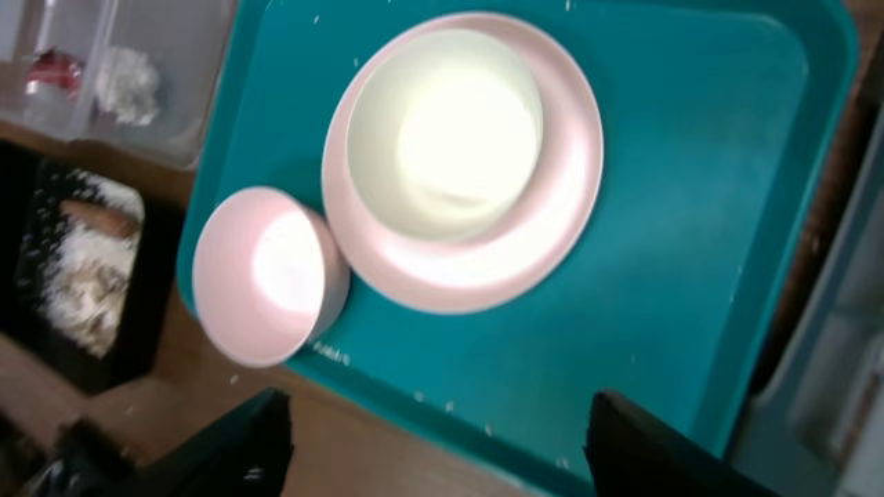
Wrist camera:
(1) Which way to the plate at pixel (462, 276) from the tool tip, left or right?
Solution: Right
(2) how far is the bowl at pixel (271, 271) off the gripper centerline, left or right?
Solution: Left by 133 millimeters
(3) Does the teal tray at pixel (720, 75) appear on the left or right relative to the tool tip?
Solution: Right
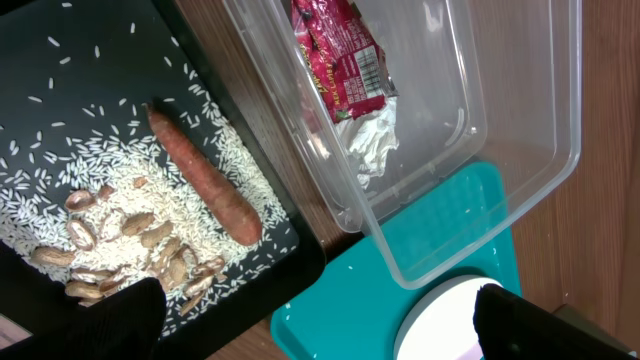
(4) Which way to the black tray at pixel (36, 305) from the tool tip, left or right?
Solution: Left
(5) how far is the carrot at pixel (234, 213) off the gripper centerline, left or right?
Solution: Left by 65 millimeters
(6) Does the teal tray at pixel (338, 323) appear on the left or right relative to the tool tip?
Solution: Right
